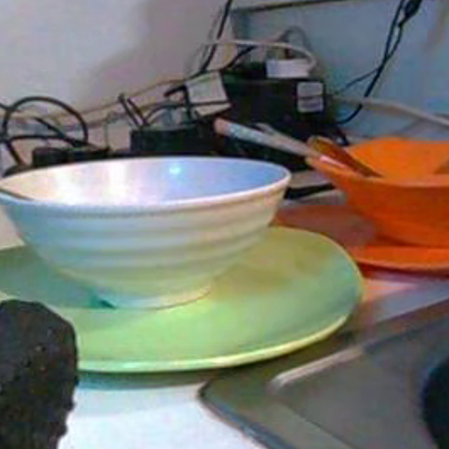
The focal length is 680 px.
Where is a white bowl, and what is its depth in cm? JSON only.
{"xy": [146, 231], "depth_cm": 30.4}
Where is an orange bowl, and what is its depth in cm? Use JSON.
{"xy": [439, 210], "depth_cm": 42.7}
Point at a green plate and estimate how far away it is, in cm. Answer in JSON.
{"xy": [292, 290], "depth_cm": 36.1}
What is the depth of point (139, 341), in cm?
31.0
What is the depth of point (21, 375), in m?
0.077
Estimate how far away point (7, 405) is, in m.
0.073
